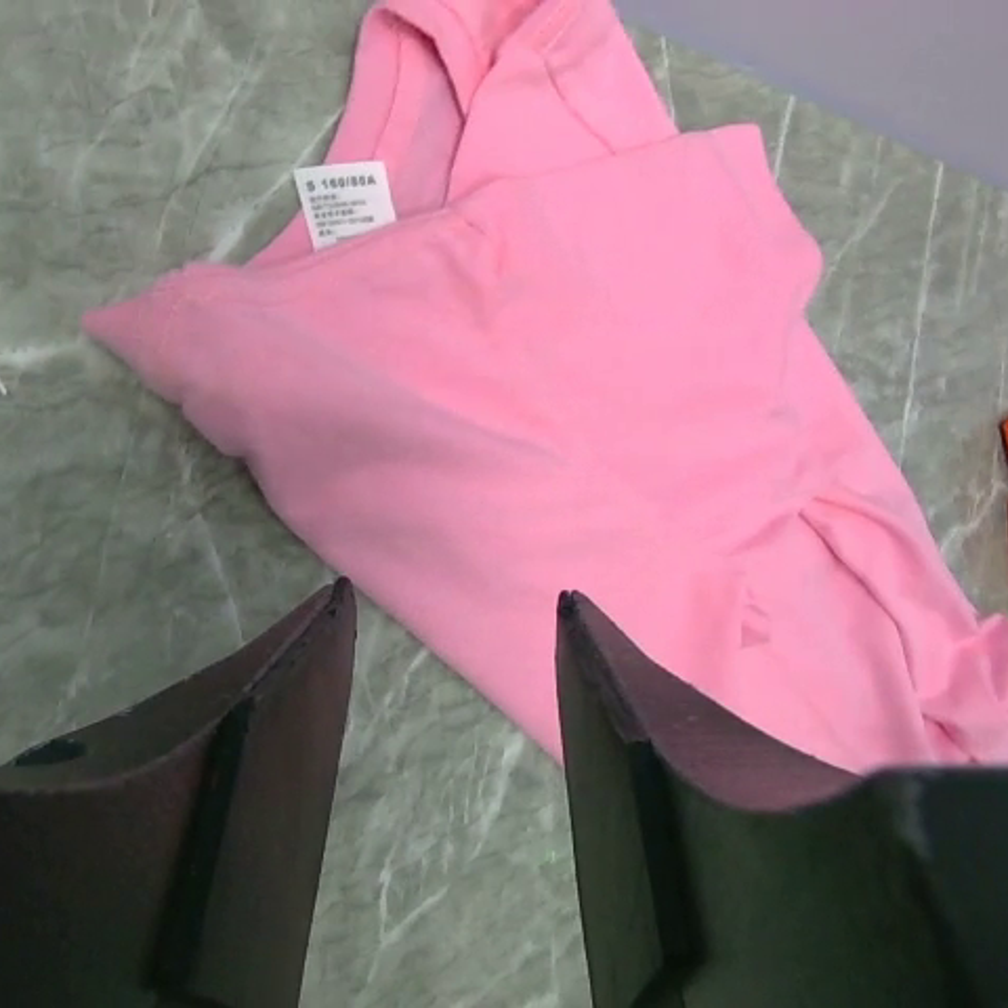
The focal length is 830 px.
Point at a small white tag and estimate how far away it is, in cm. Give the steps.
Location: (347, 198)
Edges: (337, 165), (355, 234)
Apparent span = sqrt((355 - 337)^2 + (234 - 165)^2) = 71 px
True span: about 2.2 cm
Depth = focal length * true span / apparent span = 830 * 2.2 / 71 = 25.7 cm
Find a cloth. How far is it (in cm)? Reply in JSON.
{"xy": [553, 383], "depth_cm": 31.3}
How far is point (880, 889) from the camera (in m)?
0.035
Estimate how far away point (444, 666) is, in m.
0.289
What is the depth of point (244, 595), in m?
0.247
